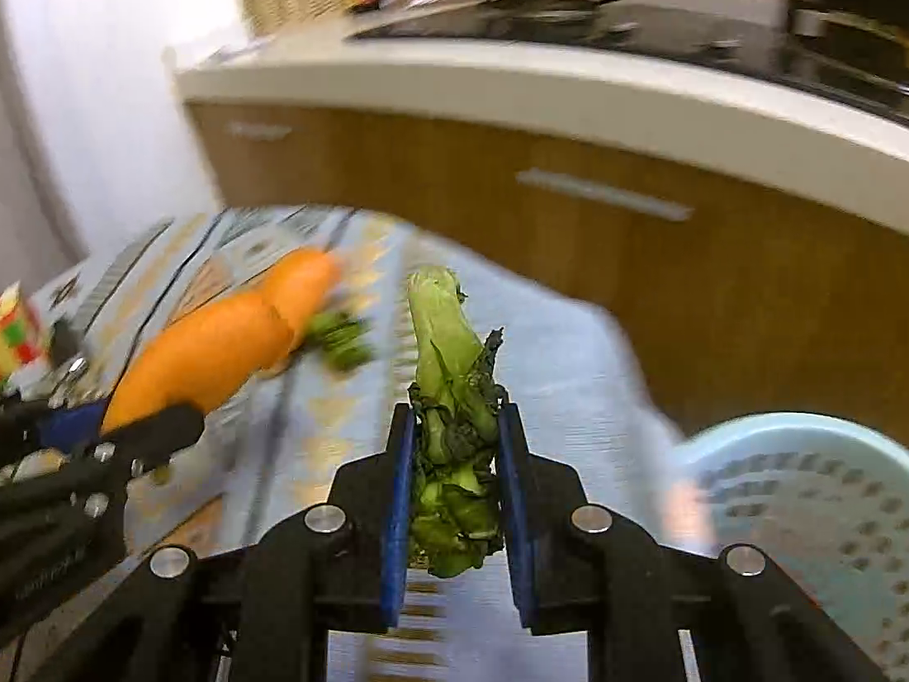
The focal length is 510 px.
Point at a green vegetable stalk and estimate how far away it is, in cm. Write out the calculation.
Pixel: (452, 416)
Edges: (418, 423), (497, 422)
Span in the image = √((497 - 418)² + (423 - 422)²) = 79 px
True span ≈ 1.8 cm
Distance from the camera = focal length × true span / span in the image = 510 × 1.8 / 79 = 11.6 cm
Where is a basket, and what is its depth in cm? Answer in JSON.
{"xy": [864, 542], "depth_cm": 26.3}
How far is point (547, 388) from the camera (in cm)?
25.8
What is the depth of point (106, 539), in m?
0.099
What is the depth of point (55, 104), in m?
0.516
